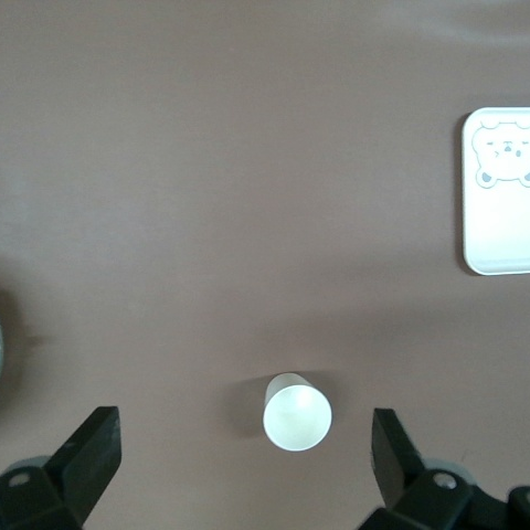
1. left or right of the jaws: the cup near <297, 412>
Right.
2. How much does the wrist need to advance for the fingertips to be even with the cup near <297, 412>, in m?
0.314 metres.
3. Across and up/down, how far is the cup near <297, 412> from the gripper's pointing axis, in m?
0.038 metres to the right; 0.129 metres down.
